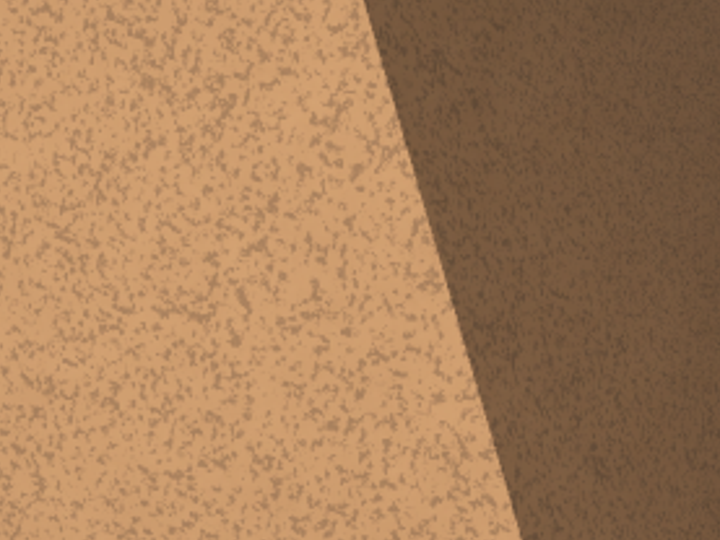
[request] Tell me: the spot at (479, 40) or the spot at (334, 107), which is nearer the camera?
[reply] spot at (334, 107)
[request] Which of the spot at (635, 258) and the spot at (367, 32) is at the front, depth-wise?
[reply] spot at (367, 32)
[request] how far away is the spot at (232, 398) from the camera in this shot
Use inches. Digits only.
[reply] 10.4
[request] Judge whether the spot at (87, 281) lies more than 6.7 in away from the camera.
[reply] yes
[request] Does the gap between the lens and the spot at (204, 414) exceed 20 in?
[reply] no
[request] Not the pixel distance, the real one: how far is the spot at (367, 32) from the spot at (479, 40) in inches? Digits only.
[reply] 1.9
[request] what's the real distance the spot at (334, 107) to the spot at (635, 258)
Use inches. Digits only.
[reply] 4.7
